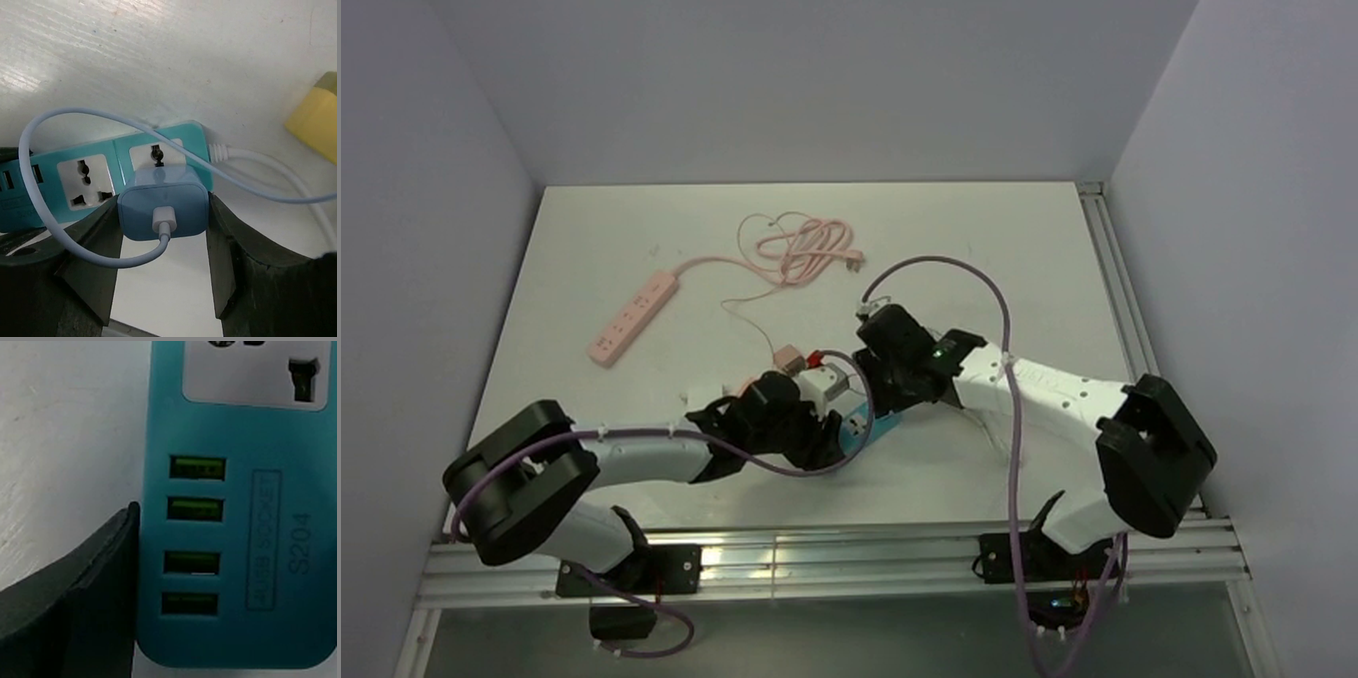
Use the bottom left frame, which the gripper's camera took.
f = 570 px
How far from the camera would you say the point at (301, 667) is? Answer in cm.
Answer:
13.3 cm
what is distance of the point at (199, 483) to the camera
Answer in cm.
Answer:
13.1 cm
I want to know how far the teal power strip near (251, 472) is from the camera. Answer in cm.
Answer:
13.0 cm
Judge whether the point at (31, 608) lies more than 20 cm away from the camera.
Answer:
No
